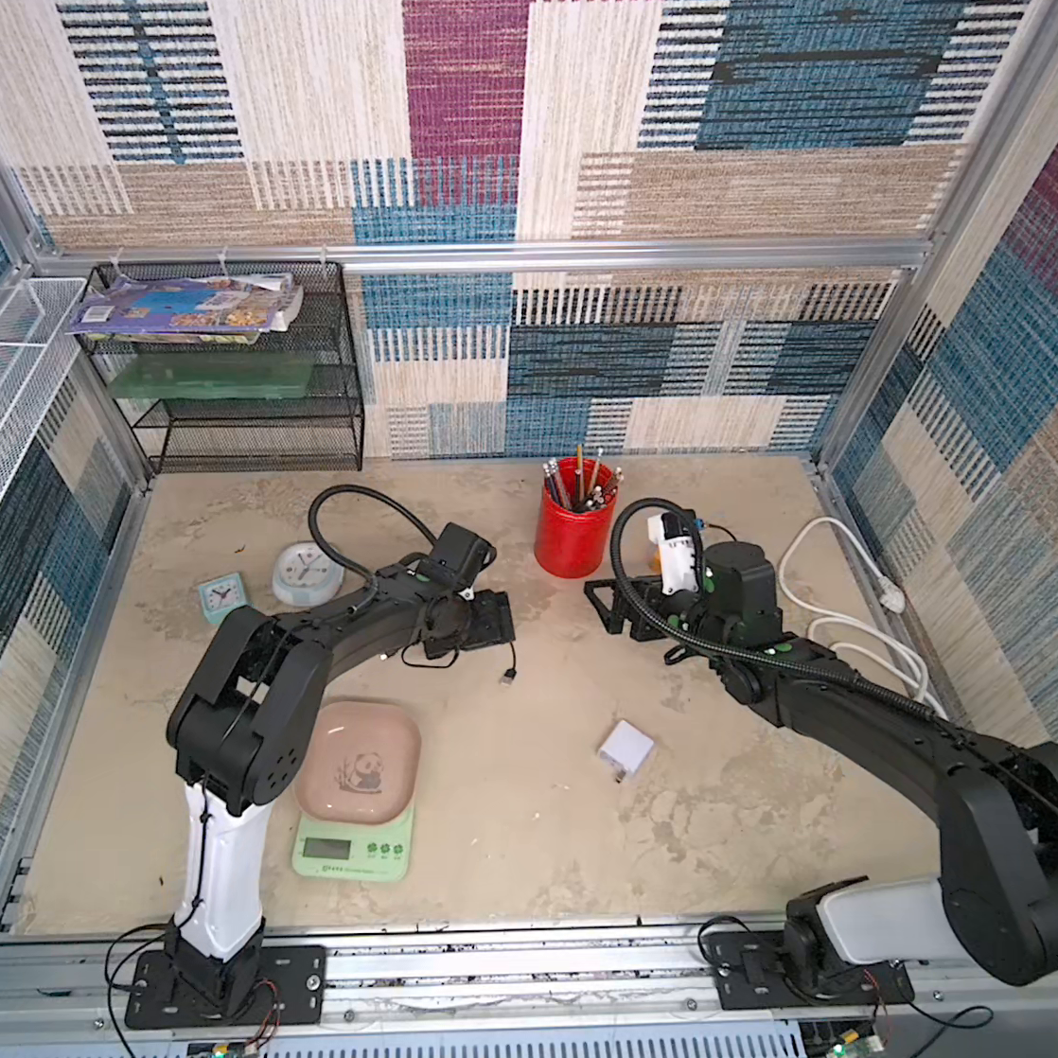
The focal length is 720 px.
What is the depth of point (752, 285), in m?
1.02
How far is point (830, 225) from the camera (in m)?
0.95
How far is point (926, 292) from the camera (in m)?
0.99
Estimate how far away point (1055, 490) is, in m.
0.80
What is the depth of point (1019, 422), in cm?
84.6
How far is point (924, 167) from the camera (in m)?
0.90
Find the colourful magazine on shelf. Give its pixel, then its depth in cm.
(191, 305), 84.3 cm
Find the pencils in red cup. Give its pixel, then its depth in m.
(579, 491), 1.036 m
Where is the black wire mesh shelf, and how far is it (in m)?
(291, 394), 0.962 m
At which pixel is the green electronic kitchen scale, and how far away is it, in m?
(386, 847), 0.817 m
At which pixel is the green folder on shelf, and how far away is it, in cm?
(145, 375), 101.5 cm
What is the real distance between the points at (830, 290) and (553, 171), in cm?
45.4
